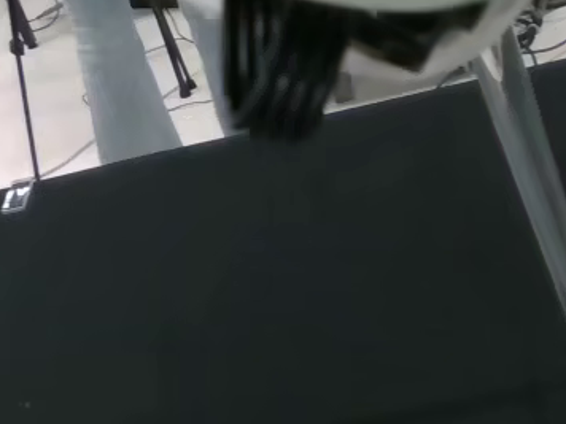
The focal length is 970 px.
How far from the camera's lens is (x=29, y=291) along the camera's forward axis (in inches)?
27.24

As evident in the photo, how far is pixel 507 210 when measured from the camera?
630 millimetres

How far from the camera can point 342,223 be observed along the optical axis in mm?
665

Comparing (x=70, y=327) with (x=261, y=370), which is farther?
(x=70, y=327)

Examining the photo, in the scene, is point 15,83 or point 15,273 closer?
point 15,273

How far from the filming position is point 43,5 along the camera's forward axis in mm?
3390

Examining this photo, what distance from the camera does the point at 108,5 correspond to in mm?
1727

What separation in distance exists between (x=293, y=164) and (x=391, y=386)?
25.4 cm

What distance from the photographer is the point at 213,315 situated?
24.42 inches

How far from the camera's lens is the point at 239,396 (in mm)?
556

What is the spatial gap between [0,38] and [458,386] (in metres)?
2.97

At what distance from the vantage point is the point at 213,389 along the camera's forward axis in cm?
56.6

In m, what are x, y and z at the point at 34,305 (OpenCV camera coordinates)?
(-0.167, 0.063, 0.676)

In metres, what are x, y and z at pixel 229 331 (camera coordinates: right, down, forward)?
(-0.033, 0.074, 0.603)

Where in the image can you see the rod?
[558, 245]

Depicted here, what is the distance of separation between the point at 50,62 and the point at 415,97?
2.38 meters

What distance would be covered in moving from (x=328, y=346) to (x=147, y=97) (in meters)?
1.36

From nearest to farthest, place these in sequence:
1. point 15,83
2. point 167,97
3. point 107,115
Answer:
1. point 107,115
2. point 167,97
3. point 15,83
